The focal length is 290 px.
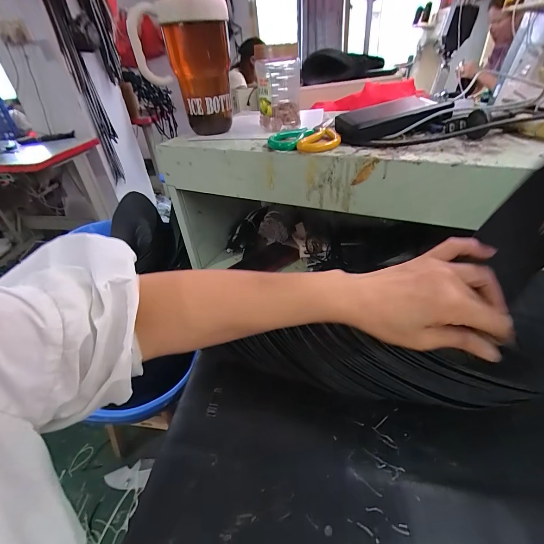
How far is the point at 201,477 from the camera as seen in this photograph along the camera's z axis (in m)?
0.343

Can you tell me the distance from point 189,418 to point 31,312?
0.876ft

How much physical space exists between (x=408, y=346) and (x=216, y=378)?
0.968 ft

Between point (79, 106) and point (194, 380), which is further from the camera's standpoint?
point (79, 106)

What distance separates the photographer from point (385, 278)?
25.0 cm

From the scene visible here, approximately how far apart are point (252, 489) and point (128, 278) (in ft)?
0.895

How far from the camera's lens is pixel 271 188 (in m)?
0.449

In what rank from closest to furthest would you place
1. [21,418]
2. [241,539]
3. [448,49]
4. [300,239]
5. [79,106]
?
[21,418] → [241,539] → [300,239] → [79,106] → [448,49]

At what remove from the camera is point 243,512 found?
1.034 feet

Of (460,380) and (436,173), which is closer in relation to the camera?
(460,380)

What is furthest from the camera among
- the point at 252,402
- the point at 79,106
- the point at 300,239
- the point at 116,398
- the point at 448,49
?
the point at 448,49

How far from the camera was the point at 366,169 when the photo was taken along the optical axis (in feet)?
1.225

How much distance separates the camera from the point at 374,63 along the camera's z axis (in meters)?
1.711

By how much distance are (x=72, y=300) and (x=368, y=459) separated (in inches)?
14.06

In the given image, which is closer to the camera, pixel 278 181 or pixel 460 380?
pixel 460 380

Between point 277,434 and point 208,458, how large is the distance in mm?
89

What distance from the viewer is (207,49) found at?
1.502ft

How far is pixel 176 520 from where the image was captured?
31.3cm

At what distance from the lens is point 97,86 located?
6.127 feet

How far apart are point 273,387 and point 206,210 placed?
38.2 centimetres

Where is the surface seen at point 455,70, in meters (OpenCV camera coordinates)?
(1.349, -1.482, 2.169)

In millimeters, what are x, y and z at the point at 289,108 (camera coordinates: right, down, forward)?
(31, -293, 528)

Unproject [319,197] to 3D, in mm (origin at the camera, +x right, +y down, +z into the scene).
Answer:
(68, -106, 420)
